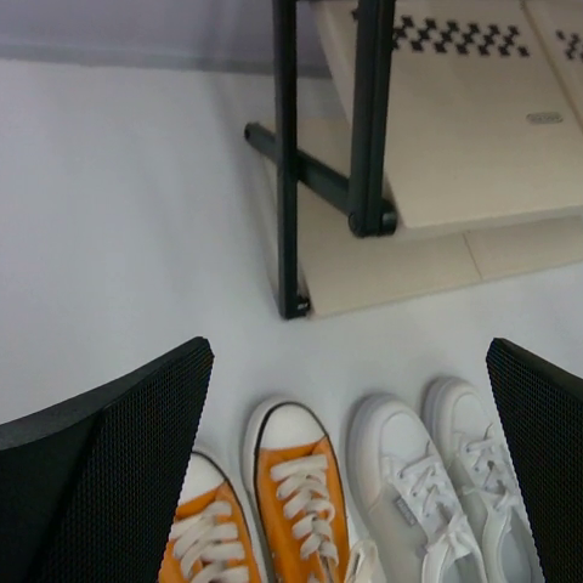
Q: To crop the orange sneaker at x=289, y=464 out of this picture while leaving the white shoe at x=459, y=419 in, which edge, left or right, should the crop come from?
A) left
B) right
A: A
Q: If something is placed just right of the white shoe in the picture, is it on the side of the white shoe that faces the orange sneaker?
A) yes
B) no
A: B
